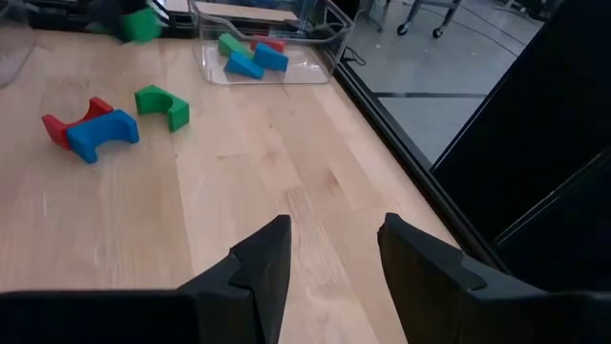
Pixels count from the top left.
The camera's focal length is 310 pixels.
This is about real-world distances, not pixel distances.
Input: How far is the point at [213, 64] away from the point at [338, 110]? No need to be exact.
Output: ~8 in
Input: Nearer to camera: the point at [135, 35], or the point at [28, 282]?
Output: The point at [28, 282]
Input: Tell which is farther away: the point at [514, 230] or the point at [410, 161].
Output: The point at [514, 230]
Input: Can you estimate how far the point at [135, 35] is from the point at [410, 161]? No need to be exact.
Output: ~14 in
